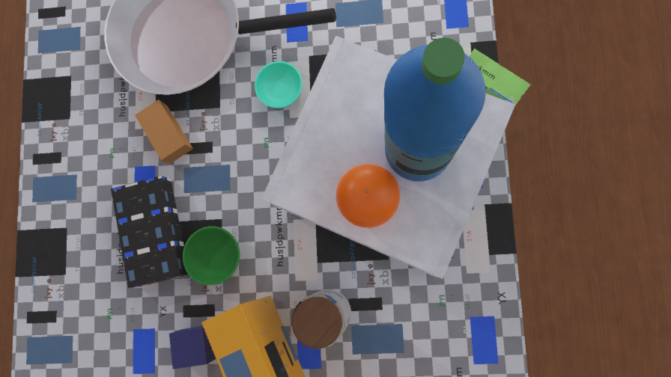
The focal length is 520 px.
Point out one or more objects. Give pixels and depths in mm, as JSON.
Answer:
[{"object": "bowl", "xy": [278, 84], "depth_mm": 909}, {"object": "block", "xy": [163, 132], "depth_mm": 884}]

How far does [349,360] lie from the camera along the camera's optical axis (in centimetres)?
83.7

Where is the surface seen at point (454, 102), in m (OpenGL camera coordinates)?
(0.095, 0.068, -0.417)

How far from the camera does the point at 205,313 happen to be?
34.25 inches

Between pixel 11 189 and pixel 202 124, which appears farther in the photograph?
pixel 11 189

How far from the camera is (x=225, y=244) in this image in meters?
0.879

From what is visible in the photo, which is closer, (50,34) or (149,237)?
(149,237)

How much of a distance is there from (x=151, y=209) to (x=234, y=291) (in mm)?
192

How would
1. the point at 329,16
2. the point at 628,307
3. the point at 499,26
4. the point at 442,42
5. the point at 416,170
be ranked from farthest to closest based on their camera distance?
the point at 499,26 > the point at 628,307 > the point at 329,16 > the point at 416,170 > the point at 442,42

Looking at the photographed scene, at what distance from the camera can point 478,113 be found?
44.8cm

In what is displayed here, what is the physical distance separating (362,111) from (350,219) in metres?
0.158

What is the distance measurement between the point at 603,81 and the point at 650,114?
7.05 inches

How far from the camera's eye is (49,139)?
94.1cm

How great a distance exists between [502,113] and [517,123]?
113.0 centimetres

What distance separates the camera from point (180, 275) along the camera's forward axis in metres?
0.862

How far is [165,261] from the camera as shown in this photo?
0.846m

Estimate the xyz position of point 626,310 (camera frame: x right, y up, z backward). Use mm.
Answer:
(904, -380, -1622)

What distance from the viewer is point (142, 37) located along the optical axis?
94.7 cm
